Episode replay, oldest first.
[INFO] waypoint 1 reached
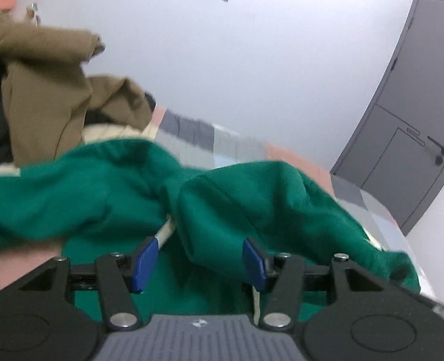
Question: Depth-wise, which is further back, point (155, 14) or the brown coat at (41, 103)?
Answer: point (155, 14)

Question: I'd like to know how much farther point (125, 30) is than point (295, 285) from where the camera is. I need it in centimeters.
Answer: 133.2

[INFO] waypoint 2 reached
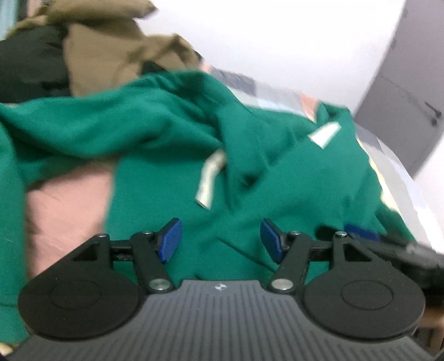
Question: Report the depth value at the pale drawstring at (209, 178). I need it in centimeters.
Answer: 24.5

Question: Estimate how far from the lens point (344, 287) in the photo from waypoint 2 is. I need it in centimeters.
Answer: 5.1

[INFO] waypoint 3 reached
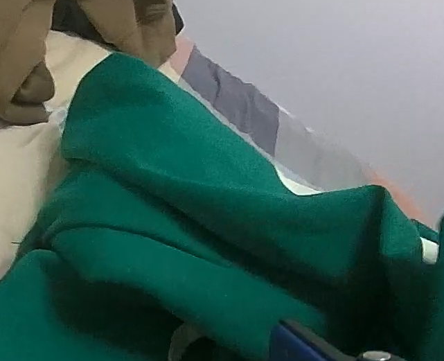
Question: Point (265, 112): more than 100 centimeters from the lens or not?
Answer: No

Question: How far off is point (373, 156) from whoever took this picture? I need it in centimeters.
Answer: 190.0

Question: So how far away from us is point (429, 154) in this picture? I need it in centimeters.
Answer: 188.4

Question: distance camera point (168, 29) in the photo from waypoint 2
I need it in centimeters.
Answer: 130.6

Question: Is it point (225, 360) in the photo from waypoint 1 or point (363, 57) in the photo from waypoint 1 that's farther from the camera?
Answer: point (363, 57) in the photo from waypoint 1

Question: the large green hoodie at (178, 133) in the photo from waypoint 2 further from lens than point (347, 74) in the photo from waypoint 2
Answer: No

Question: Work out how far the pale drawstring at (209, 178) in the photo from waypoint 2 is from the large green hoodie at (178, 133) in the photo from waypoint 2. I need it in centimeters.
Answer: 6.5

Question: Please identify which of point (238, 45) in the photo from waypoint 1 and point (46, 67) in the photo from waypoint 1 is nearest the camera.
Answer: point (46, 67) in the photo from waypoint 1

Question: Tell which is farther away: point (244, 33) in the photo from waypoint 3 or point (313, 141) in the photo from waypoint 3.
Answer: point (244, 33) in the photo from waypoint 3

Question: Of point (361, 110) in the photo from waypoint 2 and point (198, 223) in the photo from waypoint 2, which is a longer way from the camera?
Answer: point (361, 110) in the photo from waypoint 2

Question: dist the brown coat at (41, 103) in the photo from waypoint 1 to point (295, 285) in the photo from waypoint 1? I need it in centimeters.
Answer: 50.6

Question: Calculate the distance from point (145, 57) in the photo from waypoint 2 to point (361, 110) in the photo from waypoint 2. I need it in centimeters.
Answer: 192.3

